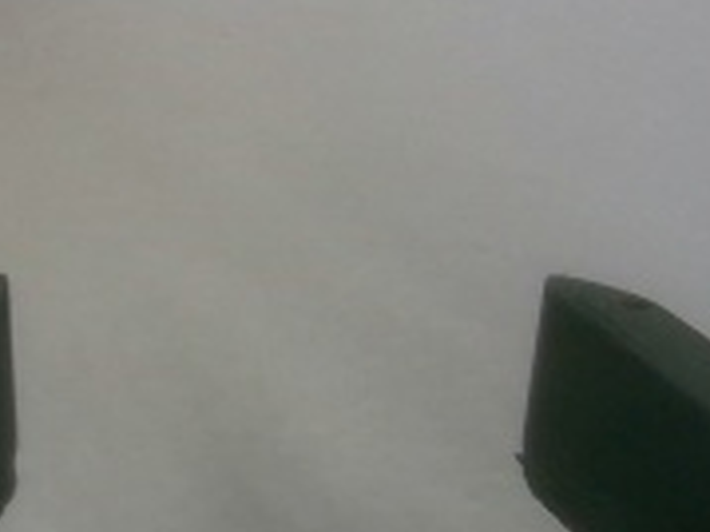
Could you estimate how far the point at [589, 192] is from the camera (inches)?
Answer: About 8in.
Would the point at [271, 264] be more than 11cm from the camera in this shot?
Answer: Yes.
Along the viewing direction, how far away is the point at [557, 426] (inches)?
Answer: About 4in.
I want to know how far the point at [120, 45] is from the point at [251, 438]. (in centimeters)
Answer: About 12cm.
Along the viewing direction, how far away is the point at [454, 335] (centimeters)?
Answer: About 19cm.
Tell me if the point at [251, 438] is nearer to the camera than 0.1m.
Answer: No.
